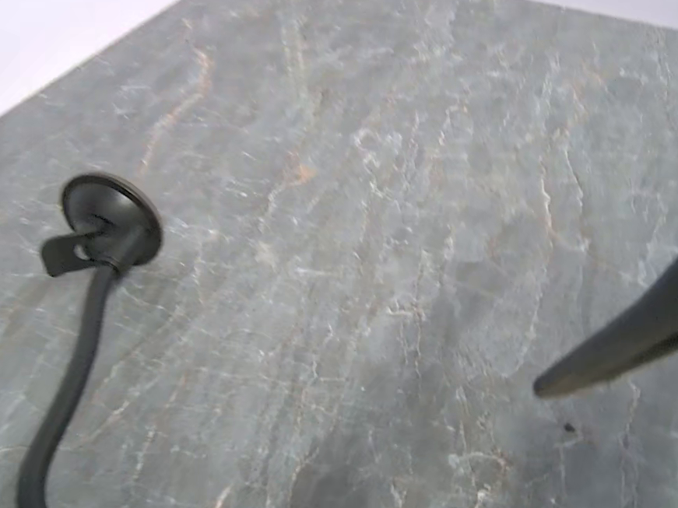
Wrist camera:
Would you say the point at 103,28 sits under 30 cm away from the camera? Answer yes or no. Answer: no
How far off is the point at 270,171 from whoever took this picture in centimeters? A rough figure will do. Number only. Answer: 40
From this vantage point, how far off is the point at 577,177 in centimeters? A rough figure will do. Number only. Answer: 37
